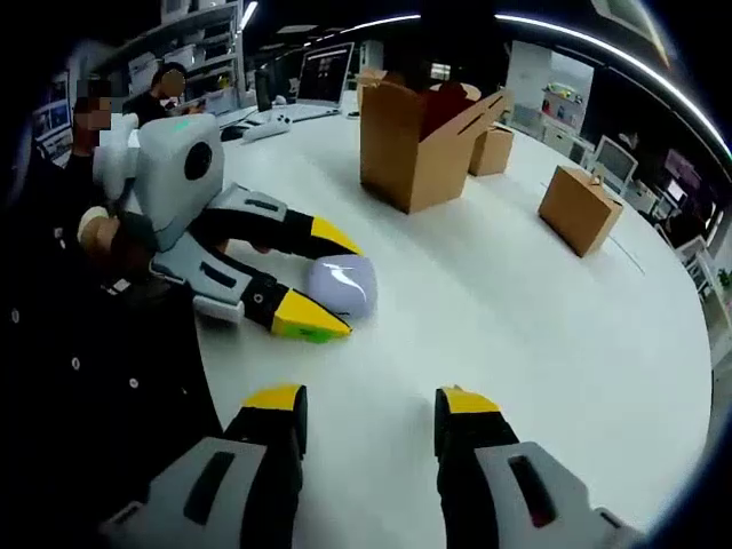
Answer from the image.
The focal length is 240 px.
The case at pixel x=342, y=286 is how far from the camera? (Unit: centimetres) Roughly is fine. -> ~15 cm
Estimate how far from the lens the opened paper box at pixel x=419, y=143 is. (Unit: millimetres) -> ~190 mm
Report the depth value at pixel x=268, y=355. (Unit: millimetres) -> ~146 mm
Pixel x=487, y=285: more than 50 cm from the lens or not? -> nope
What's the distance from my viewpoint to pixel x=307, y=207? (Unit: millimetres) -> ~260 mm
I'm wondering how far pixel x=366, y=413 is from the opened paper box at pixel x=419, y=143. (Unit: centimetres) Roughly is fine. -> ~21 cm
